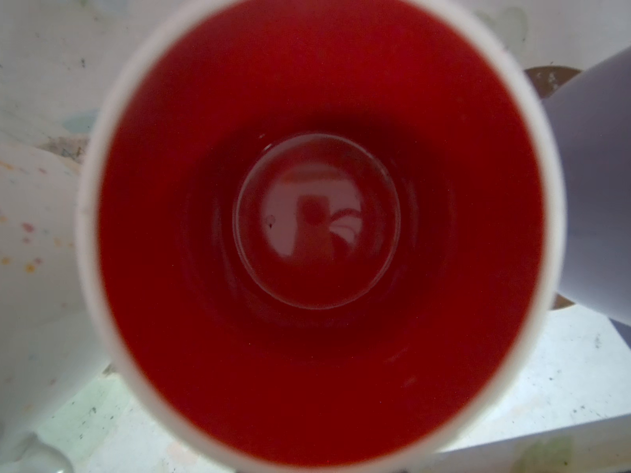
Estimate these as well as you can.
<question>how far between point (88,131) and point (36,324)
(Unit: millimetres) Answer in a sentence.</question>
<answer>The real-world distance between point (88,131) and point (36,324) is approximately 102 millimetres.</answer>
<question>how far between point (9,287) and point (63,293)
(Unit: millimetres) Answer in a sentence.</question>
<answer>The real-world distance between point (9,287) and point (63,293) is approximately 13 millimetres.</answer>
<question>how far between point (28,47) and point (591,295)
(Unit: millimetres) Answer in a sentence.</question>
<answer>The real-world distance between point (28,47) and point (591,295) is approximately 239 millimetres.</answer>
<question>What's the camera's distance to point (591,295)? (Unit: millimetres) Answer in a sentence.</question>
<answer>Point (591,295) sits 78 millimetres from the camera.</answer>
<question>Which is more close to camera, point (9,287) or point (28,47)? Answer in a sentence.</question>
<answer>Out of point (9,287) and point (28,47), closest to the camera is point (9,287).</answer>
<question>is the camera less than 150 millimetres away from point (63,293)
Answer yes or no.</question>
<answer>yes</answer>
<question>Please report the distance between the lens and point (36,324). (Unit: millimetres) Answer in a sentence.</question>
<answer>From where the picture was taken, point (36,324) is about 61 millimetres away.</answer>
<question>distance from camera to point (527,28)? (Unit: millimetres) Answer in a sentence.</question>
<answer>Point (527,28) has a depth from the camera of 128 millimetres.</answer>
